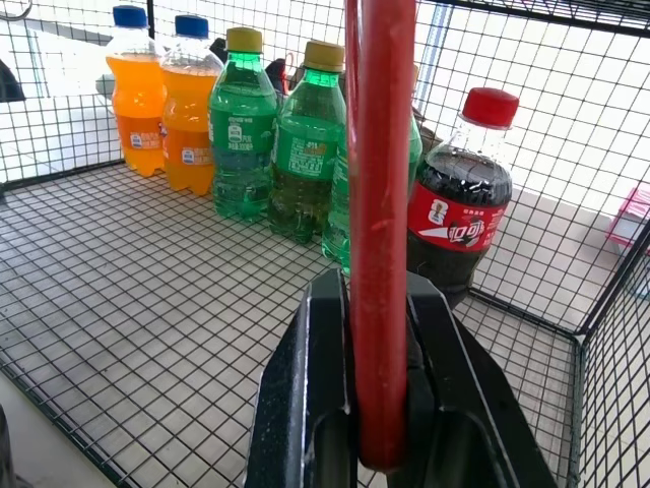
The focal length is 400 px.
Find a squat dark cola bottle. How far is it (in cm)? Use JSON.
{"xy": [461, 193], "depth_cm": 23.9}
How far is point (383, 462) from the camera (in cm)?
6.1
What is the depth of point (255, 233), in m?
0.369
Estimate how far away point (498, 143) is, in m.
0.237
